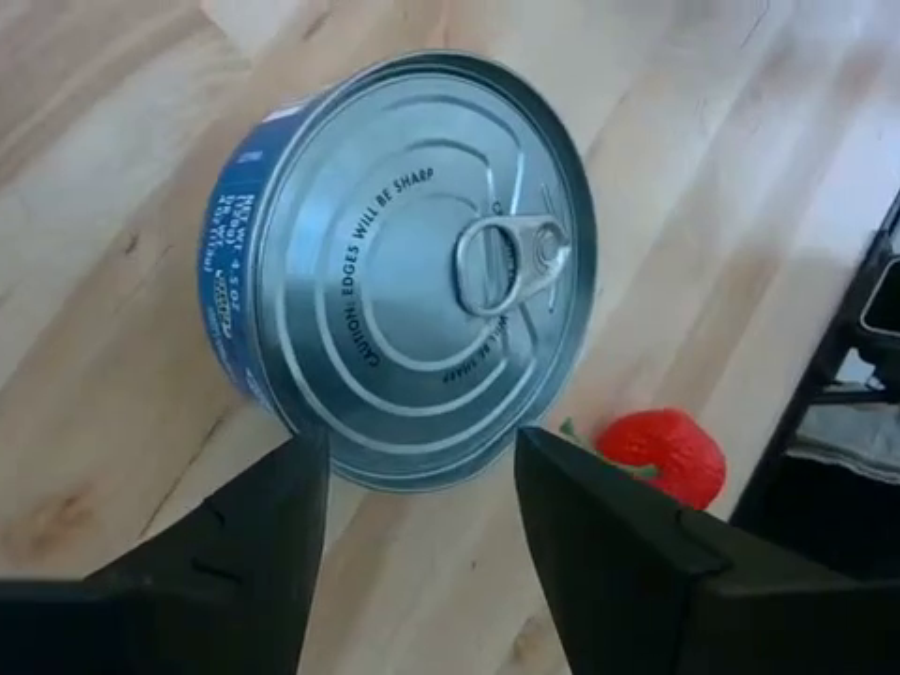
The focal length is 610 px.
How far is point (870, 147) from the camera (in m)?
0.274
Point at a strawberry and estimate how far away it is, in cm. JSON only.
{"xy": [653, 441], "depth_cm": 18.9}
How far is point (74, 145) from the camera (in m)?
0.109
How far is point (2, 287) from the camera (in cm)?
10.7
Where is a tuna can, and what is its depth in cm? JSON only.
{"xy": [398, 252], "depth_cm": 10.7}
